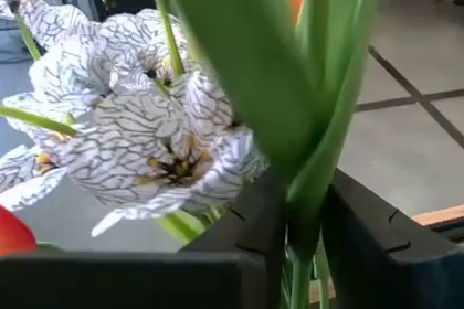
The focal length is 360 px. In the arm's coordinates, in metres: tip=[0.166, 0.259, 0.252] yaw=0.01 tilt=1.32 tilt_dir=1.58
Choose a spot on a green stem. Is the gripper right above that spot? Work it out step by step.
Green stem: at (303, 194)
Spot straight below the gripper: (306, 183)
Gap right in the image ≈ -0.003 m
Gap up in the image ≈ -0.017 m
Image right, in the arm's axes = (cos(yaw), sin(yaw)) = (cos(0.01), sin(0.01)) = (1.000, 0.010)
Image up, in the arm's axes = (-sin(yaw), cos(yaw)) = (-0.010, 1.000)
Move = gap right × image right + gap up × image up = -0.003 × (1.000, 0.010) + (-0.017) × (-0.010, 1.000) = (-0.003, -0.017) m
New position = tip + move = (0.166, 0.259) + (-0.003, -0.017) = (0.163, 0.242) m
Distance to move = √((-0.003)² + (-0.017)²) = 0.017 m
Lined up (within 0.02 m)? 0.017 < 0.02, so yes
